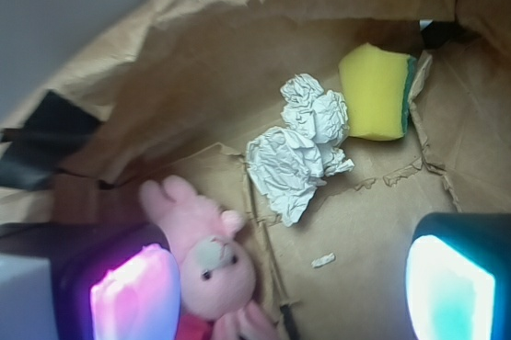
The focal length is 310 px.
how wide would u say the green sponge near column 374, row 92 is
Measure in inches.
Just about 1.4 in.
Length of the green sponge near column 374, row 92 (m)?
Roughly 0.051 m at its longest.
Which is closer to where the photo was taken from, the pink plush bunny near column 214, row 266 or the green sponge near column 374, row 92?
I'd say the pink plush bunny.
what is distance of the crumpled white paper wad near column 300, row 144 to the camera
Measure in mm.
It's about 141 mm away.
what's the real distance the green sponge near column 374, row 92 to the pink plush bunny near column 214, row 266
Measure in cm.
Straight line: 12.2 cm.
